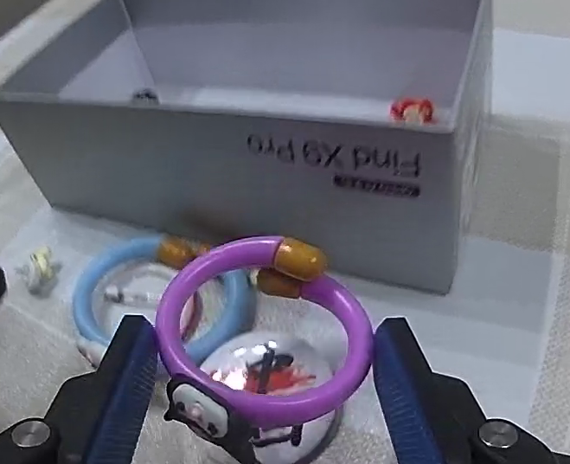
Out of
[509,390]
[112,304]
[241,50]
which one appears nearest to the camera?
[509,390]

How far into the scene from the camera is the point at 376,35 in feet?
0.68

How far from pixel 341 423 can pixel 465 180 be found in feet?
0.25

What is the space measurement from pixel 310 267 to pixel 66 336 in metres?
0.10

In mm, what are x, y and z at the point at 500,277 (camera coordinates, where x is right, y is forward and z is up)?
(69, 160, -15)

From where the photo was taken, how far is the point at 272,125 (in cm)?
13.5

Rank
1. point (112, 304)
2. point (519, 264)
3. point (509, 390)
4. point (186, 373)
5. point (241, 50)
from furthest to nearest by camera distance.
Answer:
point (241, 50) → point (112, 304) → point (519, 264) → point (509, 390) → point (186, 373)

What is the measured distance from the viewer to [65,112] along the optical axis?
0.17m

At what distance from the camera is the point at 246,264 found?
0.13 meters

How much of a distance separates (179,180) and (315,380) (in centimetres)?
7.7

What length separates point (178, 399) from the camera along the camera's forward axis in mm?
112

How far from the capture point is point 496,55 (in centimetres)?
24.1

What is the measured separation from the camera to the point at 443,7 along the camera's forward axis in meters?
0.18

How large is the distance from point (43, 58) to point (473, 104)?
0.586ft

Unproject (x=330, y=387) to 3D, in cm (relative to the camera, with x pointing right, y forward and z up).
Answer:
(1.0, 11.3, -3.4)

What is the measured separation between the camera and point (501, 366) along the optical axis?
14.0cm

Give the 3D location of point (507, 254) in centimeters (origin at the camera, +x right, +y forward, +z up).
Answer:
(7.3, 16.5, -0.8)

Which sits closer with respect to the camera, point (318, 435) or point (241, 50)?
point (318, 435)

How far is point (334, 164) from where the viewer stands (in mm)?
137

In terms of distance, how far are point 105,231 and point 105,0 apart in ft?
0.38

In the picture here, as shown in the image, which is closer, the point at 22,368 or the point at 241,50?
the point at 22,368

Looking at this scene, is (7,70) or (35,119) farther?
(7,70)

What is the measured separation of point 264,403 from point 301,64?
16.5 cm
